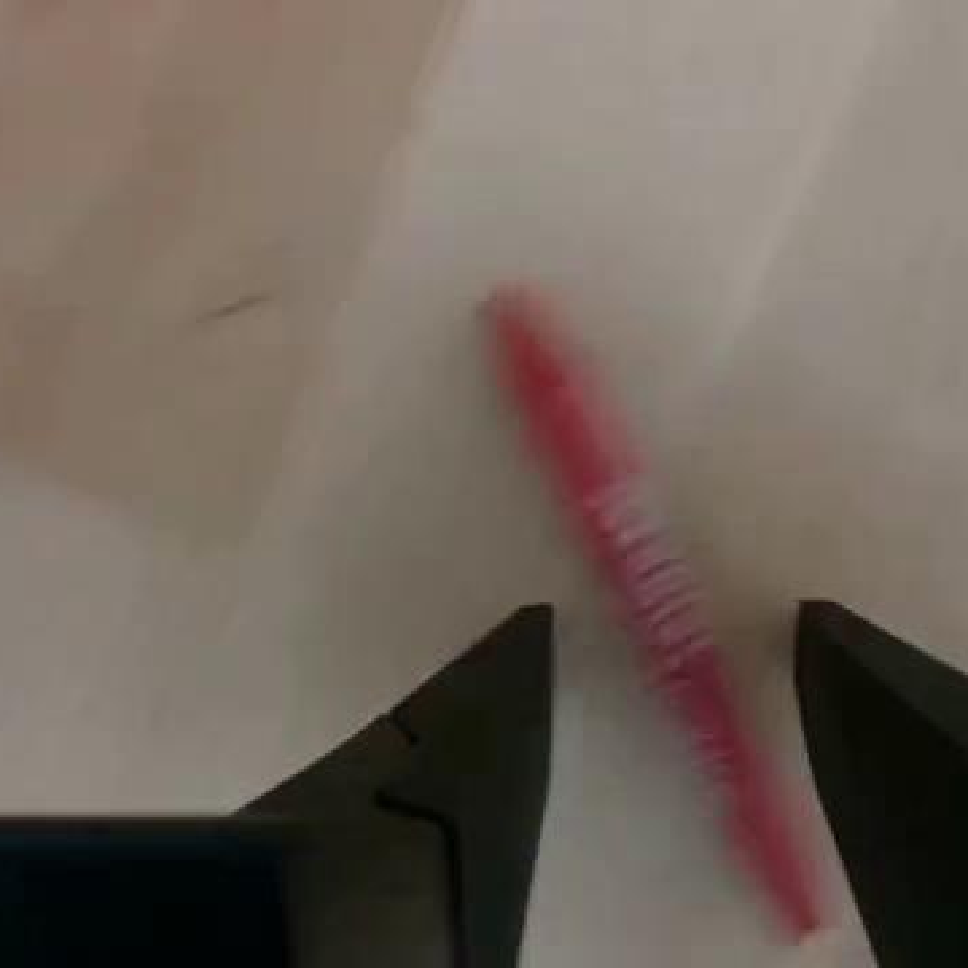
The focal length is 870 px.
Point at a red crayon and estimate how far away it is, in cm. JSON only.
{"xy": [579, 442], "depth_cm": 10.3}
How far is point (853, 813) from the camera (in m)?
0.087
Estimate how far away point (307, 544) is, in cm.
10.3
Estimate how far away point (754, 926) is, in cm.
11.3
